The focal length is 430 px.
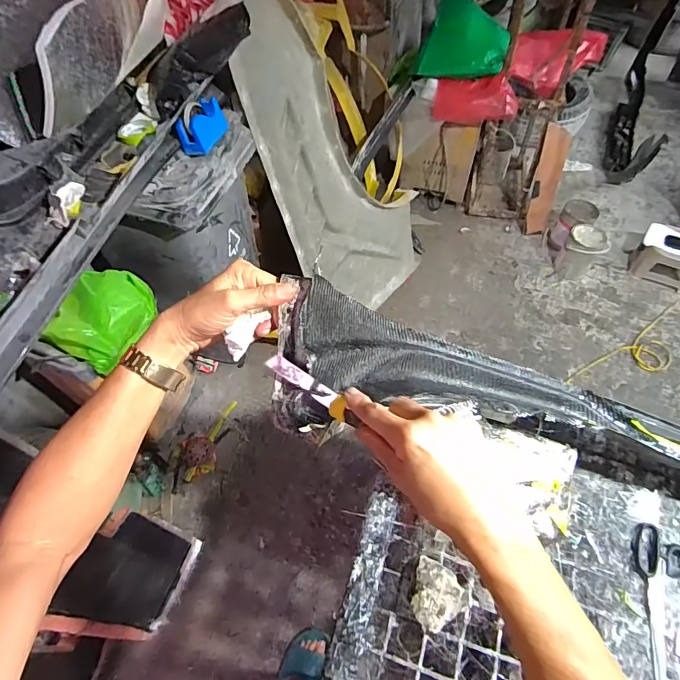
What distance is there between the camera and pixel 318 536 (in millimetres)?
1474

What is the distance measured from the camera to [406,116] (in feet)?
6.754

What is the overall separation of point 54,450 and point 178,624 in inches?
52.01

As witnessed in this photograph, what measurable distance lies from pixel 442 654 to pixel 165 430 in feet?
4.313

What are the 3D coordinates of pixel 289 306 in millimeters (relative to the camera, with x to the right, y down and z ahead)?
(-47, -31, 405)

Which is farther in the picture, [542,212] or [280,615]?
[542,212]

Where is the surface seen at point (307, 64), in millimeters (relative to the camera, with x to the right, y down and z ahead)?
(-98, -851, 1354)

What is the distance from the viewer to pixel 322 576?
1.415 m

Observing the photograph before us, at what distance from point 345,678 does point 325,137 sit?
1.478 metres

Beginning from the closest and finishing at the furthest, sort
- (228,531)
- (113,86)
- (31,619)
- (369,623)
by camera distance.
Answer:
(31,619)
(369,623)
(113,86)
(228,531)

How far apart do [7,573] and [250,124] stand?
1335 mm

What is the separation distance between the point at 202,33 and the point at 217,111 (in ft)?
0.615

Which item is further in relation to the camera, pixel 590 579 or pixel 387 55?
pixel 387 55

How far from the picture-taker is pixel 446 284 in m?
2.102

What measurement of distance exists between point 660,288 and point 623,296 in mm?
183

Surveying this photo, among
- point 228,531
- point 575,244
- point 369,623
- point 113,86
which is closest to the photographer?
point 369,623

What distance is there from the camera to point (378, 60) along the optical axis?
6.804 ft

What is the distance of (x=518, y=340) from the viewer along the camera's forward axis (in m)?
1.902

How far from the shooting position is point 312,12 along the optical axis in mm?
1806

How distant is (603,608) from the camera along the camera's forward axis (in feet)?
2.166

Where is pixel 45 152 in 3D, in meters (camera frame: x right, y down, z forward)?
(-0.654, -0.418, 0.992)

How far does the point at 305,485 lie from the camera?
5.404ft

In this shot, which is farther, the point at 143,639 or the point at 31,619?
the point at 143,639
